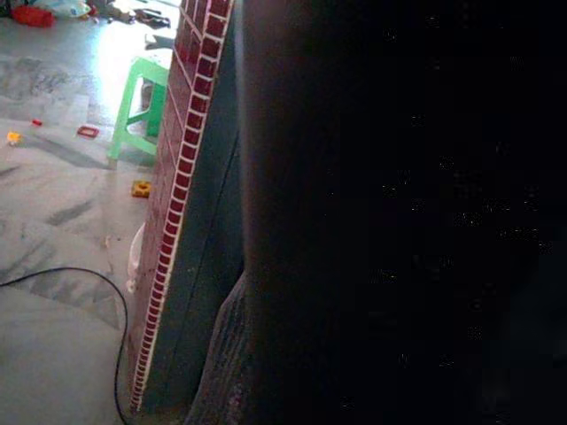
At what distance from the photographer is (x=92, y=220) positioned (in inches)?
44.71

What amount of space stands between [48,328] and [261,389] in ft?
3.165

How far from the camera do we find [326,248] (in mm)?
65

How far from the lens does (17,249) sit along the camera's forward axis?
97.6 cm

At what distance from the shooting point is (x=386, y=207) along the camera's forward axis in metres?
0.061

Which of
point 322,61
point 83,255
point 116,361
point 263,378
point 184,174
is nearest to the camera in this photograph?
point 322,61

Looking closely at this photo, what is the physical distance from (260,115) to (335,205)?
2.0 centimetres

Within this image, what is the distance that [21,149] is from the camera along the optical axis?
4.265 ft

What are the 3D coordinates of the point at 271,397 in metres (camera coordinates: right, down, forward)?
(-0.002, 0.039, 0.075)

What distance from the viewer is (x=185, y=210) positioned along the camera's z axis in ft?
1.378

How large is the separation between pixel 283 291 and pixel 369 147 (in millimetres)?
32

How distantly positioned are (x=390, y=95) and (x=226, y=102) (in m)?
0.305

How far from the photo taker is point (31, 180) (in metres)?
1.194

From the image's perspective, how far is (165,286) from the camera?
0.508 metres

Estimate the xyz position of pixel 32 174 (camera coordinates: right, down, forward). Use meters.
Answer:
(-0.829, -0.114, 1.215)

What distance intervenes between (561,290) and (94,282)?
1.072 metres

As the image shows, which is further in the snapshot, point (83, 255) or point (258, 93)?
point (83, 255)

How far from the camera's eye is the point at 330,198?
6.2 centimetres

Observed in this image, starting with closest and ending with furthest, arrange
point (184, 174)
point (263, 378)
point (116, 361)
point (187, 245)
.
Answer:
point (263, 378), point (184, 174), point (187, 245), point (116, 361)

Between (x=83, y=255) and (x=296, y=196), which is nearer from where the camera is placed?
(x=296, y=196)

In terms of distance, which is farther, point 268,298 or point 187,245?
point 187,245

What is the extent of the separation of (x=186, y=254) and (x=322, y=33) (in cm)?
44.6

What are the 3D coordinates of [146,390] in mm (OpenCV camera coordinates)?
(-261, 355, 709)
